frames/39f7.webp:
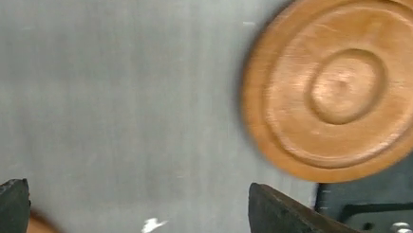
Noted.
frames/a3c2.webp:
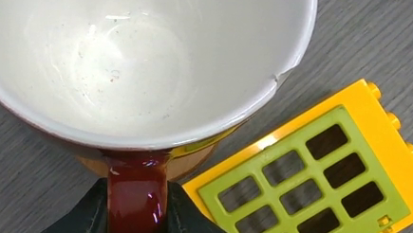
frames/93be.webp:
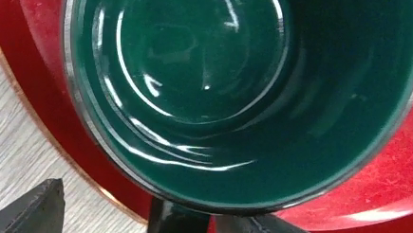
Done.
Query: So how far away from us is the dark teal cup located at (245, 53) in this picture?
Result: 14.6 cm
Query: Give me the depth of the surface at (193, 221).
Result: 13.2 cm
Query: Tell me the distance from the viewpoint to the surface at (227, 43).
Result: 14.4 cm
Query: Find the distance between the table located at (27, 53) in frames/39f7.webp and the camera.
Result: 19.3 cm
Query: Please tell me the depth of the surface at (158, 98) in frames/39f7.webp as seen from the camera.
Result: 21.5 cm
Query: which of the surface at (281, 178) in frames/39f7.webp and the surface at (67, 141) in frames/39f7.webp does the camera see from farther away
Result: the surface at (281, 178) in frames/39f7.webp
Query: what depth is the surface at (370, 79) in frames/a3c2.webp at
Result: 22.3 cm
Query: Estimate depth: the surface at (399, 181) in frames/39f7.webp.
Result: 26.1 cm
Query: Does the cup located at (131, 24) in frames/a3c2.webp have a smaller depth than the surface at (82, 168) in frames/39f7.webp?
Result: yes
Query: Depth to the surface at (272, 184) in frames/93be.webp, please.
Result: 11.6 cm
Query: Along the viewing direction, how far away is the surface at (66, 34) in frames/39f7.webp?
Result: 19.4 cm
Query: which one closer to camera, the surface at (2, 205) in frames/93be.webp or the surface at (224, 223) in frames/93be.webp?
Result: the surface at (224, 223) in frames/93be.webp
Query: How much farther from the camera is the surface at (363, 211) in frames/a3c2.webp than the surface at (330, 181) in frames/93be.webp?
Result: 7.0 cm
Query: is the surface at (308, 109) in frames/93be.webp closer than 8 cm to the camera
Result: no
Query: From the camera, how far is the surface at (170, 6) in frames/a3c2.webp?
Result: 15.6 cm
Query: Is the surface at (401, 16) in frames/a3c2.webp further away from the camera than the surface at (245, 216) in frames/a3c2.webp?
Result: yes
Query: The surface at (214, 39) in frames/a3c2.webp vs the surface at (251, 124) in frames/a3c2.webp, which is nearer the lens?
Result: the surface at (214, 39) in frames/a3c2.webp
